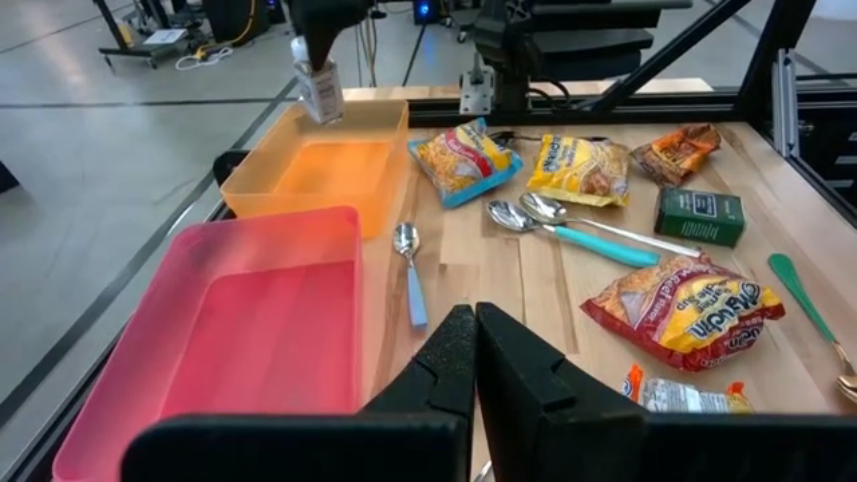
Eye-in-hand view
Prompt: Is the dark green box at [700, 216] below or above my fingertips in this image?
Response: above

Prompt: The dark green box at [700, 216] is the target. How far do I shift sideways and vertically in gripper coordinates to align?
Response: 27.2 centimetres to the right, 7.1 centimetres down

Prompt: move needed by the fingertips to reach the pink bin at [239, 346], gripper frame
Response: 19.3 centimetres to the left, 17.4 centimetres down, 25.4 centimetres forward

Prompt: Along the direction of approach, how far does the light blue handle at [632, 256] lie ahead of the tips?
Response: 31.5 centimetres

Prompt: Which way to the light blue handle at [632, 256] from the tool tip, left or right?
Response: right

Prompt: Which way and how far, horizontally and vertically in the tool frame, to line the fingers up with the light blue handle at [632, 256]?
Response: 19.3 centimetres to the right, 10.6 centimetres down

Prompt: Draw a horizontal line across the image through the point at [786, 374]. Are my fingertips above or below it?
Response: above

